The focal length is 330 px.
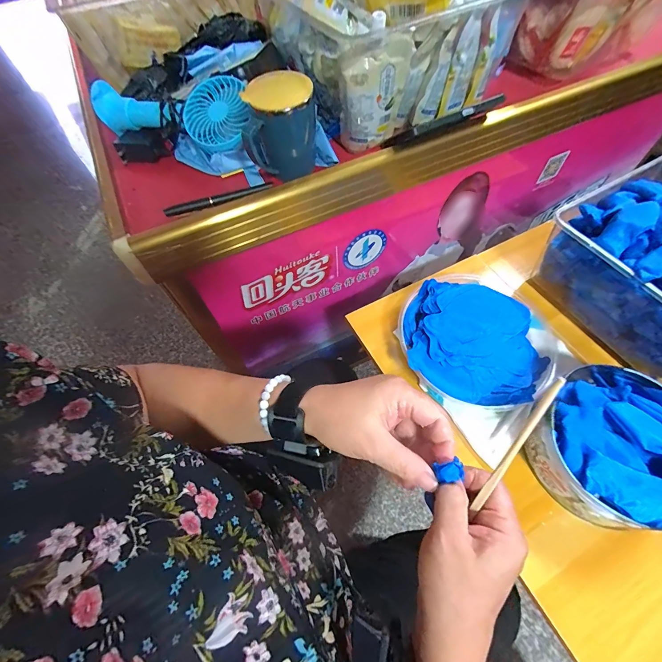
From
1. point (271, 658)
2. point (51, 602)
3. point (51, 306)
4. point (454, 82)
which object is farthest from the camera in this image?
point (51, 306)

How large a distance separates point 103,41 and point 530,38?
0.655 metres

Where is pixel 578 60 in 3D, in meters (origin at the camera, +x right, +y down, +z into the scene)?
(0.391, -0.428, 0.517)

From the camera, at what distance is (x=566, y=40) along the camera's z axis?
49.5 centimetres

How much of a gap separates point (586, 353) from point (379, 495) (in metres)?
0.592

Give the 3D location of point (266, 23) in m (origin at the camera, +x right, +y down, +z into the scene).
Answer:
(-0.098, -0.465, 0.494)

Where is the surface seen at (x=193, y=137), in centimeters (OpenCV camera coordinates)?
(-18.9, -26.5, 44.9)

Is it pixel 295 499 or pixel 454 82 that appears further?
pixel 454 82

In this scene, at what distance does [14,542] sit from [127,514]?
0.157ft

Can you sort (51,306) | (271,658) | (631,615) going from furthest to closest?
(51,306)
(631,615)
(271,658)

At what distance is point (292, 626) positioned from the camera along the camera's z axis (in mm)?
210

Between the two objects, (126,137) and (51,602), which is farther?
(126,137)

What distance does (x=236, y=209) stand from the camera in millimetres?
404

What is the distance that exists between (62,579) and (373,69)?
52.2 centimetres

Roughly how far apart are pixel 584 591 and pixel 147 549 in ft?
1.573

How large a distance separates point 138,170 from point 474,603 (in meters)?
0.621

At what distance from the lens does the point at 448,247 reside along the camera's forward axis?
720mm

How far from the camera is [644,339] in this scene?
46.3cm

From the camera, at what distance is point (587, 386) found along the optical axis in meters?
0.427

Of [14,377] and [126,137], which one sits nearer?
[14,377]

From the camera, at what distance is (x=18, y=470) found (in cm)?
17.7

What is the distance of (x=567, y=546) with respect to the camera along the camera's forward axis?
40.6cm

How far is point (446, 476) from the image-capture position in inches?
9.82
